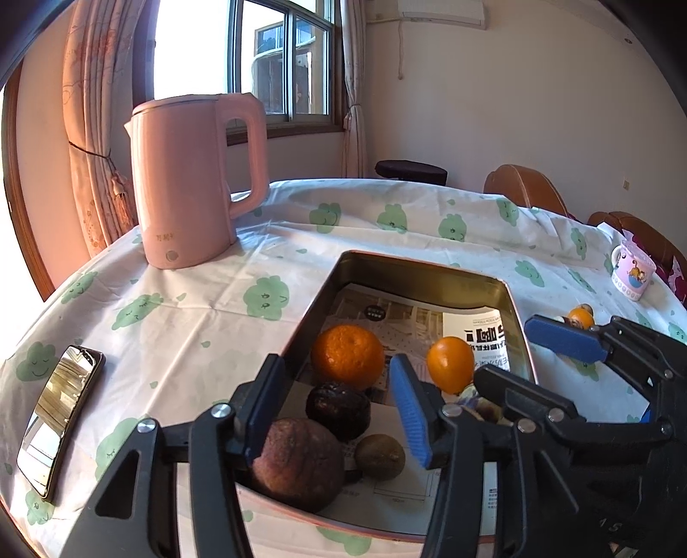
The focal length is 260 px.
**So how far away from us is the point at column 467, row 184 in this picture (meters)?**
2.076 meters

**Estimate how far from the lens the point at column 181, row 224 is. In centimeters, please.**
26.9 centimeters

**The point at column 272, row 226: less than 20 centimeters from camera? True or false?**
False

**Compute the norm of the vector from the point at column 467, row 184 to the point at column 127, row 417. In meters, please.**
2.625 meters

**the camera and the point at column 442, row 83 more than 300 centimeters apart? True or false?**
False

